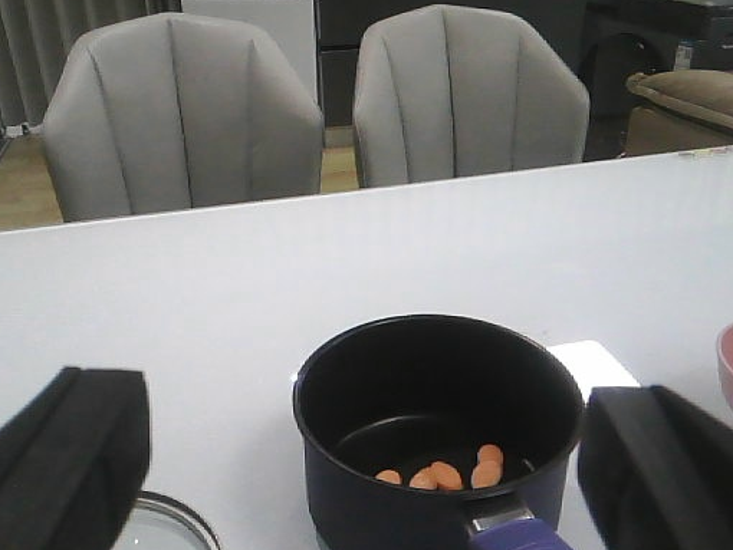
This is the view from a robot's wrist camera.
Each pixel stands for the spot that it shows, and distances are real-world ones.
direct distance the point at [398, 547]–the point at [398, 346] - 6.1 inches
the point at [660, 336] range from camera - 24.6 inches
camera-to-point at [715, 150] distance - 42.2 inches
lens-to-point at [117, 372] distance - 4.1 inches
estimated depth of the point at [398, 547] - 14.8 inches
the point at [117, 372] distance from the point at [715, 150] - 44.9 inches
